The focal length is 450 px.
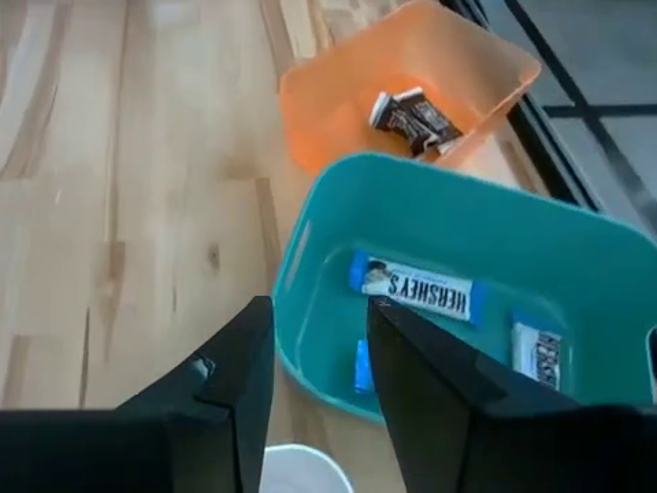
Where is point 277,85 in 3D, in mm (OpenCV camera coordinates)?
(-48, -149, 409)

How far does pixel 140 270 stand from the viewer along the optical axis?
292mm

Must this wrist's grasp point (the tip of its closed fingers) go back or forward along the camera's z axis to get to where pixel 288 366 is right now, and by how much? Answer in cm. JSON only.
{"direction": "forward", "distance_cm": 8.5}

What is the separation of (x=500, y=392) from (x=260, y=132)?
34.3 centimetres

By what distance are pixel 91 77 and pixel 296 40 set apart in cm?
20.2

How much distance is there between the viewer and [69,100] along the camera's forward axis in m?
0.365

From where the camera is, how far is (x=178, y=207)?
323mm

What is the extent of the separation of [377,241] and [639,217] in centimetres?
163.5

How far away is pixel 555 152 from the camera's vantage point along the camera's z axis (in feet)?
1.263

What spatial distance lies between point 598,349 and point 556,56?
7.088 ft

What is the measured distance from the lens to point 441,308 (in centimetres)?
29.6

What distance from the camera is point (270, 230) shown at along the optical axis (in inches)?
12.75

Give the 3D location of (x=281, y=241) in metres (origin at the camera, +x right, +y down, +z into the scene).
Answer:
(-0.035, -0.004, 0.321)

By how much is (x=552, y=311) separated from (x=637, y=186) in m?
1.671

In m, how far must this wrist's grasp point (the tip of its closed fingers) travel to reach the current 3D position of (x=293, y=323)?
0.163

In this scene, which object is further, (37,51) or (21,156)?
(37,51)

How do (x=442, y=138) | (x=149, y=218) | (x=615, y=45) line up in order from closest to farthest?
1. (x=149, y=218)
2. (x=442, y=138)
3. (x=615, y=45)

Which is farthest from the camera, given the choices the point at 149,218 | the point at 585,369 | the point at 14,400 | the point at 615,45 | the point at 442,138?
the point at 615,45

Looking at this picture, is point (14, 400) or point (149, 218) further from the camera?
point (149, 218)

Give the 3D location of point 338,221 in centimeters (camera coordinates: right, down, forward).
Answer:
(0.6, -1.7, 29.5)

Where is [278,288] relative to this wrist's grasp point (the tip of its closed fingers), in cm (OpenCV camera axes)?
(-2.5, 0.2, 10.6)

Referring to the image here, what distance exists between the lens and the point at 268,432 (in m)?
0.252

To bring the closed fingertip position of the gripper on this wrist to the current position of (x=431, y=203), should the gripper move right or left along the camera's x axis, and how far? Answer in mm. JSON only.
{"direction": "right", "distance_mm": 63}

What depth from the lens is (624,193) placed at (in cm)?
164.7

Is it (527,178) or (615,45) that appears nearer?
(527,178)

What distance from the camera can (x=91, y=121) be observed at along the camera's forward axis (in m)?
0.356

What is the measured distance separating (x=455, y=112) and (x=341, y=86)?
0.114 m
